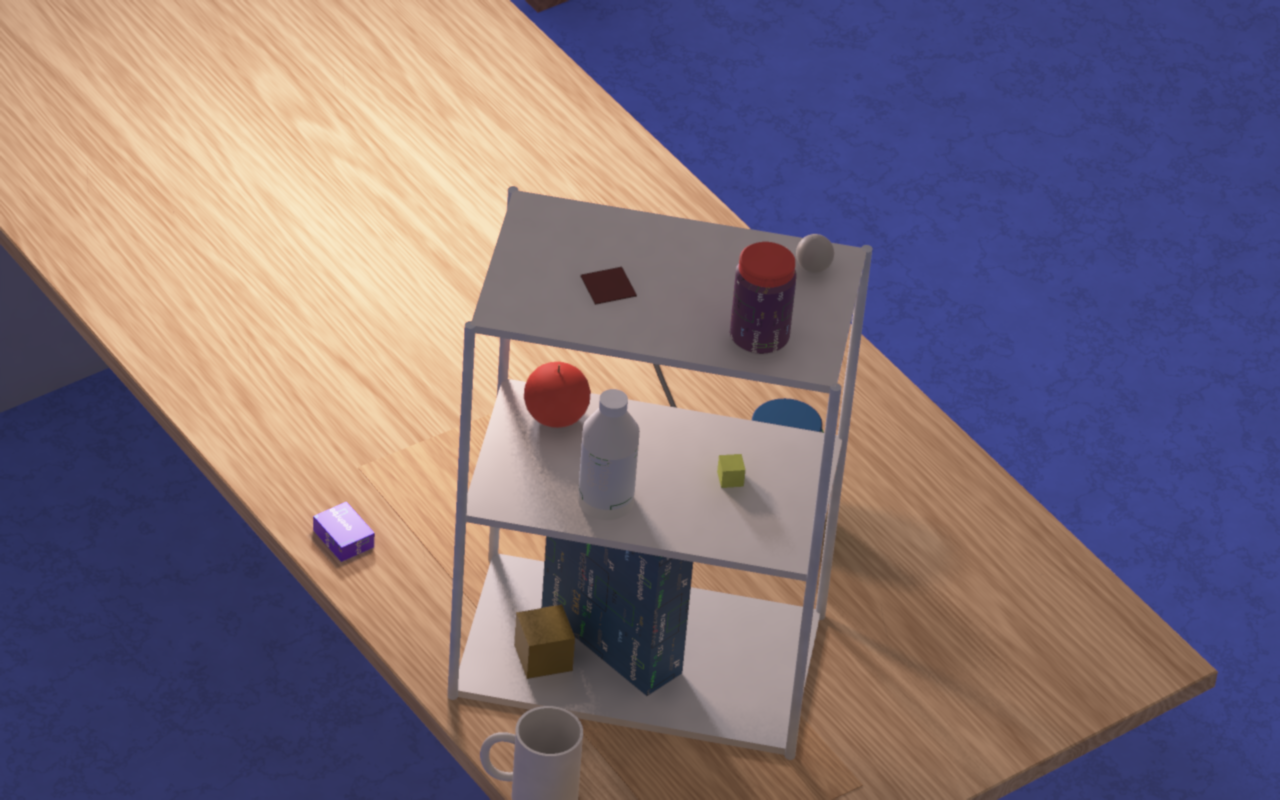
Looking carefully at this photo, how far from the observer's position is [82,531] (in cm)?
614.4

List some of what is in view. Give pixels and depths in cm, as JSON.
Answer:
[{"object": "tile", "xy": [608, 285], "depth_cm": 461.3}, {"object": "mug", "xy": [541, 755], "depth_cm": 474.6}]

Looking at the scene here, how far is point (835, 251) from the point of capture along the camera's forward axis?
15.346 ft

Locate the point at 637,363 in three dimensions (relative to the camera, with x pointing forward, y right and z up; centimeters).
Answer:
(535.4, -0.3, 4.4)

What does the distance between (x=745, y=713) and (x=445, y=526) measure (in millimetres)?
441

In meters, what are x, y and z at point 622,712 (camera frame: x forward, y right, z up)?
(4.924, -0.019, -0.344)

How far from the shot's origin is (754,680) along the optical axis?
4971mm

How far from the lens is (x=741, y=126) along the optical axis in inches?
270.15

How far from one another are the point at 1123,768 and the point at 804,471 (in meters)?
1.276

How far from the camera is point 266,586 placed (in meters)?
6.089

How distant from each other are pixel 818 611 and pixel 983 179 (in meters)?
1.873

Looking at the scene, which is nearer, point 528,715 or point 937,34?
point 528,715

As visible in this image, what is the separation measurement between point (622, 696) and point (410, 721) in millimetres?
1028

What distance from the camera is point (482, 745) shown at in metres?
4.796

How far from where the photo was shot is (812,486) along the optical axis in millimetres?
4810

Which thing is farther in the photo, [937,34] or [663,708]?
[937,34]

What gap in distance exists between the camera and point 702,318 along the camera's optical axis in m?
4.589
